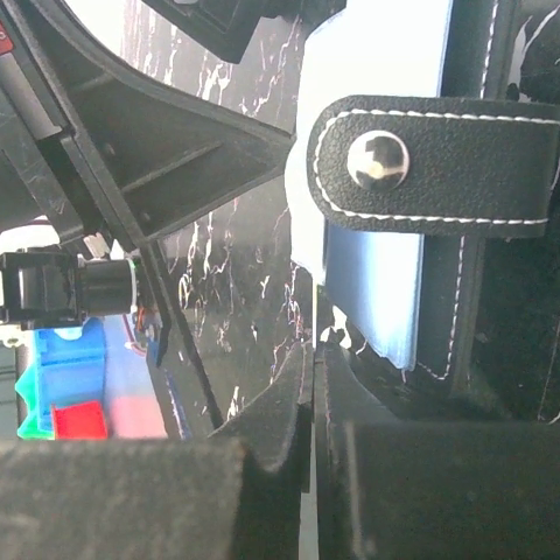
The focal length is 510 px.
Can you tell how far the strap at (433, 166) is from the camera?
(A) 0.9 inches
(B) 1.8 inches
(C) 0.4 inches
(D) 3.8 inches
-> D
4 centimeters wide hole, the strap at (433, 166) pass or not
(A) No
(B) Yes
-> B
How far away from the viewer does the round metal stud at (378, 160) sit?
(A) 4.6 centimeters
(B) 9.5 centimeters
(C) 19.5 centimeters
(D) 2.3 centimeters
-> B
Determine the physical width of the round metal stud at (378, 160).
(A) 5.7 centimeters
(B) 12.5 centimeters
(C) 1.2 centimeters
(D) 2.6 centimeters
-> C
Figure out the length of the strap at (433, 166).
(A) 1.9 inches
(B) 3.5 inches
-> A
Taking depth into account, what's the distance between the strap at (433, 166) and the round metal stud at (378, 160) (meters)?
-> 0.011 meters
